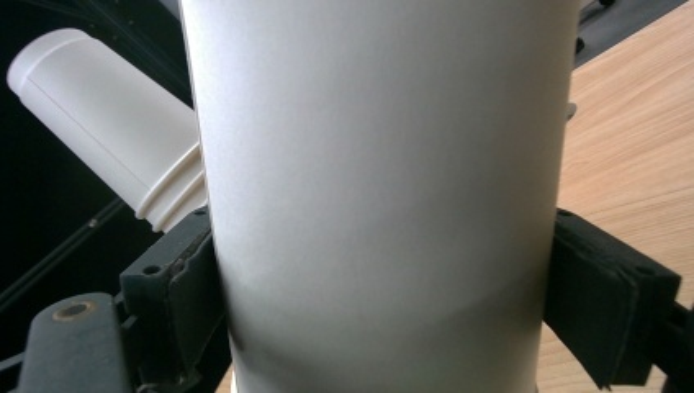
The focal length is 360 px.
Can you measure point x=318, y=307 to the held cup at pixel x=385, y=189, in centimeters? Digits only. 2.5
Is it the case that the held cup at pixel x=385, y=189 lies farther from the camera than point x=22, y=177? no
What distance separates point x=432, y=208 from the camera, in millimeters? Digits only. 57
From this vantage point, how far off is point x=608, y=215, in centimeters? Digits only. 25.3
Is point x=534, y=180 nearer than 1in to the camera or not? no
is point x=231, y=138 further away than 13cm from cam no
